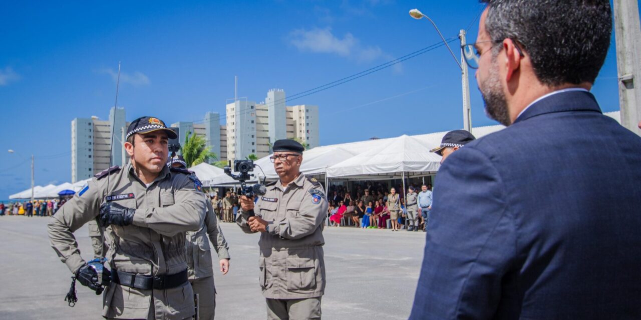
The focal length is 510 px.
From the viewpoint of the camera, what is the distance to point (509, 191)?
1.16 metres

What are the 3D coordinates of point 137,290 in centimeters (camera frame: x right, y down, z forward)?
(-121, 87, 339)

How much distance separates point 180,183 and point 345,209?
69.9 feet

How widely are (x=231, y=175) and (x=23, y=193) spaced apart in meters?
72.6

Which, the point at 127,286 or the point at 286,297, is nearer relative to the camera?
the point at 127,286

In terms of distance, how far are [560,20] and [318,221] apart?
3.52m

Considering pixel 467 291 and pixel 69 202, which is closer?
pixel 467 291

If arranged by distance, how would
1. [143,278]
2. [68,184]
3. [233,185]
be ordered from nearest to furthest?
[143,278] → [233,185] → [68,184]

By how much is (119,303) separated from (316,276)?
1.71m

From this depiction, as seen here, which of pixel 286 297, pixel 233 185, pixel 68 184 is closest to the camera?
pixel 286 297

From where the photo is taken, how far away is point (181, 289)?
3607 mm

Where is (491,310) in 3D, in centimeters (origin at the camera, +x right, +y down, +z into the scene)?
(40, 35, 119)

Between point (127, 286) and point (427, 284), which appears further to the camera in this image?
point (127, 286)

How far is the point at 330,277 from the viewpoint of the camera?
31.3 feet

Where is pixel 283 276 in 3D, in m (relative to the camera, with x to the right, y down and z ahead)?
(-0.32, 1.01, 4.44)

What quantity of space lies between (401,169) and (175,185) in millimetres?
15875

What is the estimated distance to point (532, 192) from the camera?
1159 mm

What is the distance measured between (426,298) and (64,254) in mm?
3075

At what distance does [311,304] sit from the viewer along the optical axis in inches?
173

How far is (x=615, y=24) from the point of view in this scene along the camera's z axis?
15.4 feet

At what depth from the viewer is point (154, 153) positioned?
146 inches

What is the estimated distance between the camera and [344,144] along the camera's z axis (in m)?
29.9

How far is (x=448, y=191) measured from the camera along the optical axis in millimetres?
1245
